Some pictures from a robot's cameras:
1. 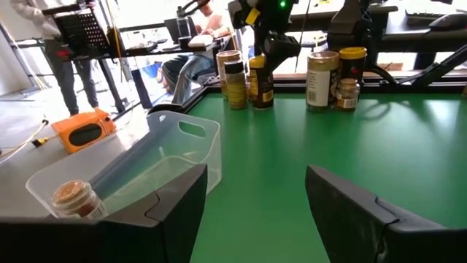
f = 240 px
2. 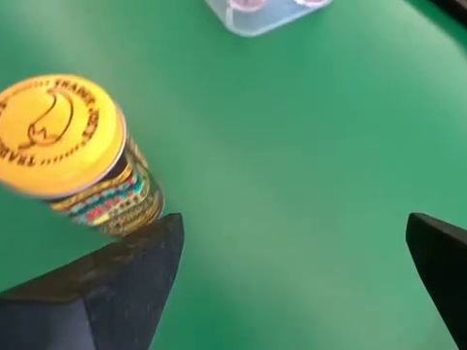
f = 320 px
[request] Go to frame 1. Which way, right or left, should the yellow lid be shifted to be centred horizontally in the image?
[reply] left
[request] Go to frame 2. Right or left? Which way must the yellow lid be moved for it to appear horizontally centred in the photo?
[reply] right
